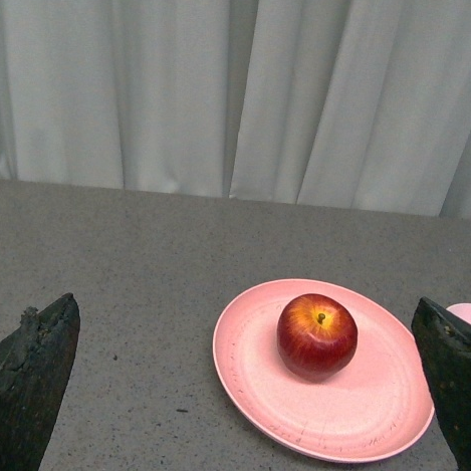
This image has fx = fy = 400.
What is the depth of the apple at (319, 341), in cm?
37.7
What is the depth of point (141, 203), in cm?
71.8
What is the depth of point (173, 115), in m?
0.68
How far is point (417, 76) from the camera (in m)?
0.61
